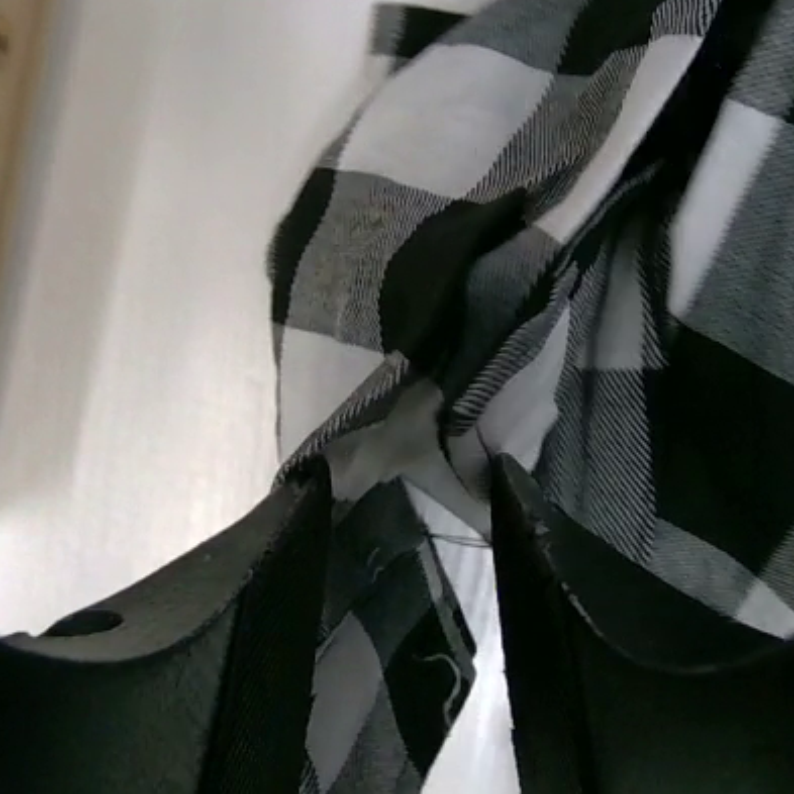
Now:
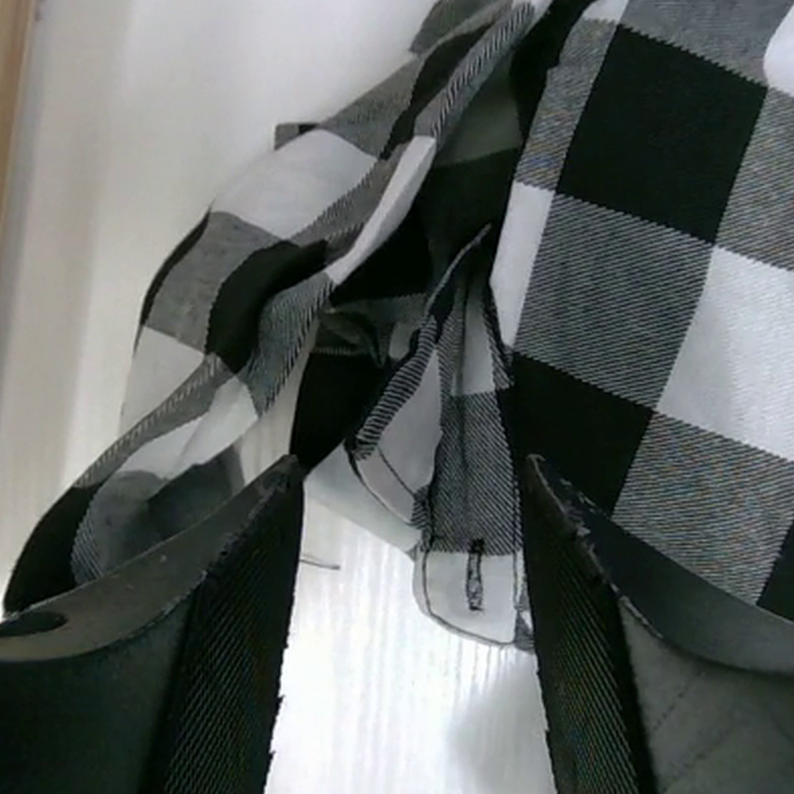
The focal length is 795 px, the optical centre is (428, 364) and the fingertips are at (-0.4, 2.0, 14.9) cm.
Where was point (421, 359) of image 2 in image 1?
[551, 316]
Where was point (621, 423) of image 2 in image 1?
out of view
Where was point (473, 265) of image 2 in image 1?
[632, 205]
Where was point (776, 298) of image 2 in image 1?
out of view
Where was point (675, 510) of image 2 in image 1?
out of view
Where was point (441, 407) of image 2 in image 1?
[560, 379]
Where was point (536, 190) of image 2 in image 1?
[757, 115]
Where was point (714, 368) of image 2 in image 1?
out of view
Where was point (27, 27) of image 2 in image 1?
out of view
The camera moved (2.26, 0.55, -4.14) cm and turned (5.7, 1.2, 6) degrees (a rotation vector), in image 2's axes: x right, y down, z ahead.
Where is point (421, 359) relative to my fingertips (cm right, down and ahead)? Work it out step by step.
Match in image 1: (551, 316)
Lens distortion: small
With the camera's turn undone = (551, 316) rotated by (-5.7, -1.2, -6) degrees = (532, 383)
Shift in x = 532 − 421 = 111 px
Pixels from centre = 532 − 428 = 104 px
Depth = (focal length × move right − pixels from centre × move ahead) ÷ shift = (795 × 2.26 − 104 × (-4.14)) ÷ 111 = (1796.7 − (-430.56)) ÷ 111 = 2227.26 ÷ 111 = 20.1 cm
Right of the camera = (x − centre x) × depth ÷ focal length = (421 − 428) × 20.1 ÷ 795 = -0.2 cm
Down from the camera = (y − centre y) × depth ÷ focal length = (359 − 364) × 20.1 ÷ 795 = -0.1 cm
From the fingertips = (right, down, depth) − fingertips = (-0.2, -0.1, 20.1) − (-0.4, 2.0, 14.9) = (0.2, -2.1, 5.2) cm
Between the fingers? no
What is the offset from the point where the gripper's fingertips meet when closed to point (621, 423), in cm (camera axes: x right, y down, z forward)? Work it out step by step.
Match in image 1: out of view, so can't triangulate
Depth ≈ 17.5 cm
Right of the camera = (x − centre x) × depth ÷ focal length = (621 − 428) × 17.5 ÷ 795 = 4.2 cm
Down from the camera = (y − centre y) × depth ÷ focal length = (423 − 364) × 17.5 ÷ 795 = 1.3 cm
From the fingertips = (right, down, depth) − fingertips = (4.2, 1.3, 17.5) − (-0.4, 2.0, 14.9) = (4.6, -0.7, 2.6) cm
Between the fingers? no
